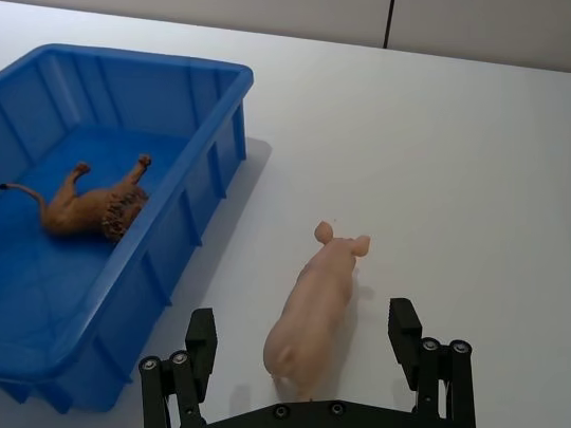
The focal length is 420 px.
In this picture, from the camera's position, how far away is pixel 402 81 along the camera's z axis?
0.42 metres

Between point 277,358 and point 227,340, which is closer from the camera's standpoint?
point 277,358

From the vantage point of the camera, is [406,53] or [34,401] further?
[406,53]

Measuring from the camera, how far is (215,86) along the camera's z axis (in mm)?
312

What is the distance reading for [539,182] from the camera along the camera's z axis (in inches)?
12.51

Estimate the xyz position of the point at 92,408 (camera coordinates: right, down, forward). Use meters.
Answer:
(-0.091, 0.092, 0.196)

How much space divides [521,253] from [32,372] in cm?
27.8

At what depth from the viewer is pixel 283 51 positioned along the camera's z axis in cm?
47.6

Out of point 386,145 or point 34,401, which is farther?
point 386,145

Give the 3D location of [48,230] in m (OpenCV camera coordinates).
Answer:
(-0.154, 0.011, 0.270)

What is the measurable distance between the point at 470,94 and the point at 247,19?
0.953ft

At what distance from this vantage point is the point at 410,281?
0.850ft

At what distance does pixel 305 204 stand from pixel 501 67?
0.954 feet

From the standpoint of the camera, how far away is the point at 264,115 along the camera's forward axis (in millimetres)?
389

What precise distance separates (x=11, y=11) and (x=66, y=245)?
1.571 ft

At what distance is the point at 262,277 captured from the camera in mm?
262

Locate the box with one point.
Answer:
(182, 209)

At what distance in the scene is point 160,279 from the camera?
0.23 meters
